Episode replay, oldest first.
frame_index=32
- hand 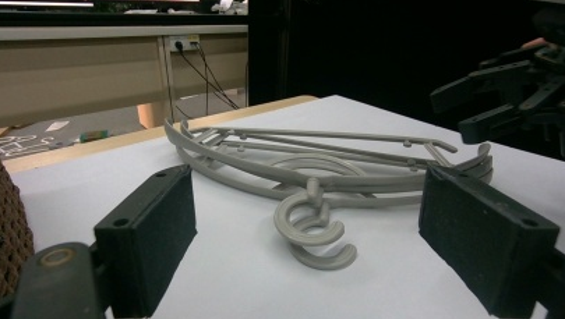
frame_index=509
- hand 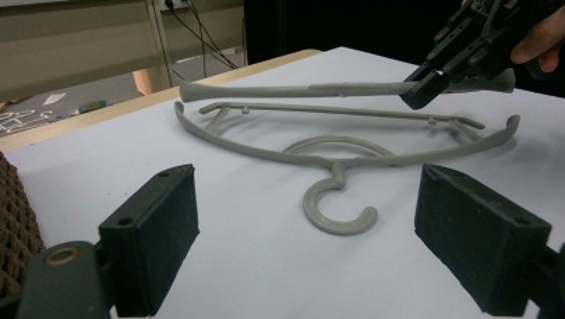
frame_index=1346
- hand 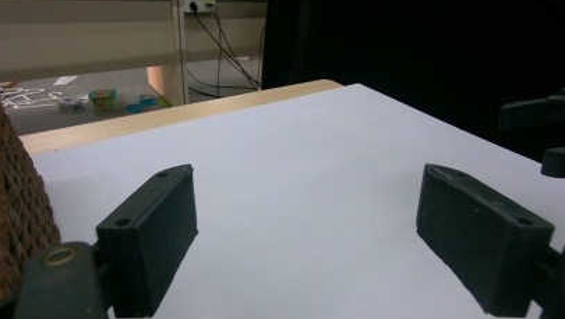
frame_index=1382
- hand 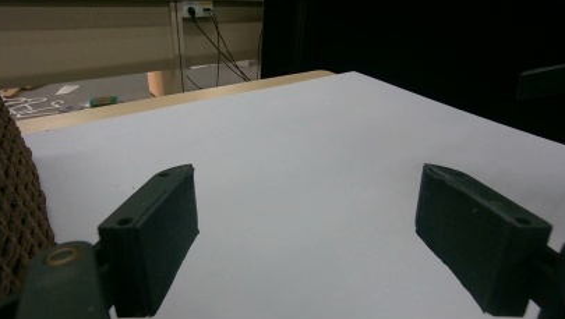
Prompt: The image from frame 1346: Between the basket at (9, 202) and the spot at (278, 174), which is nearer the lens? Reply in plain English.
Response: Looking at the spot at (278, 174) and the basket at (9, 202), what sits nearer the lens is the basket at (9, 202).

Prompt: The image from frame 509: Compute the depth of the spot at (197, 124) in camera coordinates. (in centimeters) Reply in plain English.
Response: The z-distance from the camera to the spot at (197, 124) is 40.1 centimeters.

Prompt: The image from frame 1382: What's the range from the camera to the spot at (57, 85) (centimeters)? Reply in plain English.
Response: The camera depth at the spot at (57, 85) is 214.4 centimeters.

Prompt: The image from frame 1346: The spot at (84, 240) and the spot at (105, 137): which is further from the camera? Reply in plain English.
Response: Checking the spot at (84, 240) against the spot at (105, 137), the farther from the camera turns out to be the spot at (105, 137).

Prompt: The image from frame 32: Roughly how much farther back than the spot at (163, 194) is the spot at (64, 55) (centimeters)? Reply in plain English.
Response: With the spot at (163, 194) set to zero depth, the spot at (64, 55) sits at 128.4 centimeters.

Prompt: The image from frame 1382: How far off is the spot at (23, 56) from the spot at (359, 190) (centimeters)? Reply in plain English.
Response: The actual distance between the spot at (359, 190) and the spot at (23, 56) is close to 160.9 centimeters.

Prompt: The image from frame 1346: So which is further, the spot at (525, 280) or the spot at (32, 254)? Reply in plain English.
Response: In terms of distance to the camera, between the spot at (525, 280) and the spot at (32, 254) the larger belongs to the spot at (32, 254).

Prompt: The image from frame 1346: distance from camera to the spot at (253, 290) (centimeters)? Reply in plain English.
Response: In camera coordinates, the spot at (253, 290) has a depth of 25.4 centimeters.

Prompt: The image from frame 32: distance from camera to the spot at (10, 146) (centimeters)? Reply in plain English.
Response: The distance from the camera to the spot at (10, 146) is 181.9 centimeters.

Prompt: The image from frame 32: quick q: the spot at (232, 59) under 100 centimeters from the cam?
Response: no

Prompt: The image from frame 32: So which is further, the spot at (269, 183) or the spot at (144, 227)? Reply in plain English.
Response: Checking the spot at (269, 183) against the spot at (144, 227), the farther from the camera turns out to be the spot at (269, 183).

